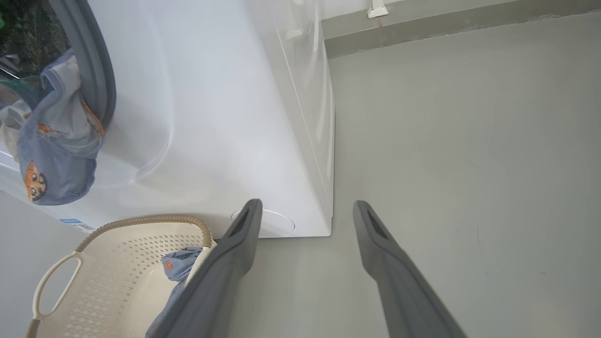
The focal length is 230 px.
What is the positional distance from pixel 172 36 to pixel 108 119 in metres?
0.166

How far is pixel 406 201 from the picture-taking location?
1.402ft

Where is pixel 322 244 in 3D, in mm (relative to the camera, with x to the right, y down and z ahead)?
(40, 137, 417)

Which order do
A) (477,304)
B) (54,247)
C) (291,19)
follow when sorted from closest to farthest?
(291,19), (477,304), (54,247)

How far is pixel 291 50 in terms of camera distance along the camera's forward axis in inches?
8.92

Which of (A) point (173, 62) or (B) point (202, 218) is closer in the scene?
(A) point (173, 62)

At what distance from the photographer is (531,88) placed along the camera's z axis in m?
0.511

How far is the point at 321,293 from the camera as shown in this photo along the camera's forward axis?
368 mm

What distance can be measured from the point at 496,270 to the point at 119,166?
0.563 m

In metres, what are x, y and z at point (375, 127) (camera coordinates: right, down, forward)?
(0.183, -0.103, 0.564)

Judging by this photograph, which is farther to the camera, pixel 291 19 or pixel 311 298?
pixel 311 298

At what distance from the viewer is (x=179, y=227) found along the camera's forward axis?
0.382 metres

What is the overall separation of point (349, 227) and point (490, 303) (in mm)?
222

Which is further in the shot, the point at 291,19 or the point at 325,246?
the point at 325,246

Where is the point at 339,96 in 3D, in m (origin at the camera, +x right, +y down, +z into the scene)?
(0.116, -0.218, 0.685)

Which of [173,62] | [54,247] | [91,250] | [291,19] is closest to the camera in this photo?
[173,62]

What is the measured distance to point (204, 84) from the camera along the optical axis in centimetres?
18.9

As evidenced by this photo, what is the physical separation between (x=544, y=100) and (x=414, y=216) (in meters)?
0.420

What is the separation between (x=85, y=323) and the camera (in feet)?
1.207

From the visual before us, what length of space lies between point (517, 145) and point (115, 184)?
709 millimetres

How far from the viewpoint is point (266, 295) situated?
390 mm

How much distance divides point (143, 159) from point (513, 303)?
0.531 meters

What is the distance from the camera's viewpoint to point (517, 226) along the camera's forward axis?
1.145ft
